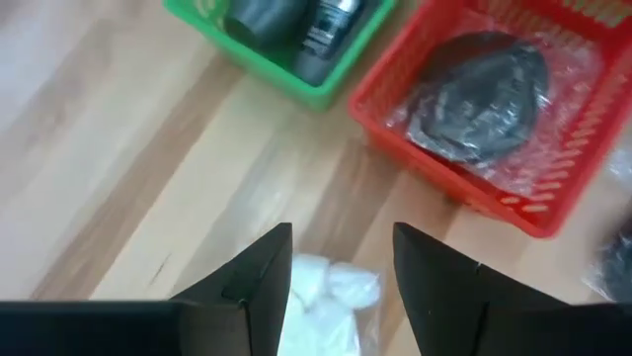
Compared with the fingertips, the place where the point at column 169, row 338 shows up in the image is lower.
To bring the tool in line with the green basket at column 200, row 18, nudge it left.
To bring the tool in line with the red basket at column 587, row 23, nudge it right.
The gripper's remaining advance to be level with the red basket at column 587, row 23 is 12 centimetres.
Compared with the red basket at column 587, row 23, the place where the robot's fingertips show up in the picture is lower.
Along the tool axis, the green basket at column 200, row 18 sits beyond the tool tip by 12 centimetres.
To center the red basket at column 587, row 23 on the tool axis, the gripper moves 15 centimetres to the right and 8 centimetres up.
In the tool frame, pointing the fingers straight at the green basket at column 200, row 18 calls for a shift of 8 centimetres to the left and 8 centimetres up.
